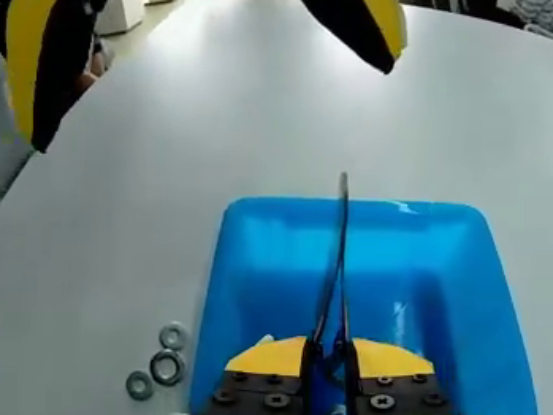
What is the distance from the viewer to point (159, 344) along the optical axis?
0.522ft

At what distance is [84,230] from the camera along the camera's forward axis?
212 millimetres

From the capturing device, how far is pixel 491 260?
0.399ft

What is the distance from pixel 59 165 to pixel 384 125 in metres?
0.300

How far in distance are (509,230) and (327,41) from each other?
34.1 centimetres

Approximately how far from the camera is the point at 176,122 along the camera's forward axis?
292mm

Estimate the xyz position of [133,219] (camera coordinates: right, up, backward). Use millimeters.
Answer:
(-99, -9, -217)

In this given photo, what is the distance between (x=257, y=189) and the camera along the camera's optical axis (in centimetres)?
23.0

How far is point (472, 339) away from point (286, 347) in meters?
0.089

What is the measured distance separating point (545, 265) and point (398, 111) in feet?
0.628

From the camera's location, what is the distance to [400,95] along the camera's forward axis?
1.016 feet

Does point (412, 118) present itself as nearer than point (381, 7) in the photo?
No

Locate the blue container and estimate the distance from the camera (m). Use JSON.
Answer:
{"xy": [434, 279], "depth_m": 0.165}

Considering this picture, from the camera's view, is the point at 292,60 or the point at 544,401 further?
the point at 292,60

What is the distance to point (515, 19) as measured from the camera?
1.419m

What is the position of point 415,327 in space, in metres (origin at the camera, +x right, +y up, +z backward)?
(0.070, -0.063, -0.154)

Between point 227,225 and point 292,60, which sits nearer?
point 227,225

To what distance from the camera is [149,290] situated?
181 mm
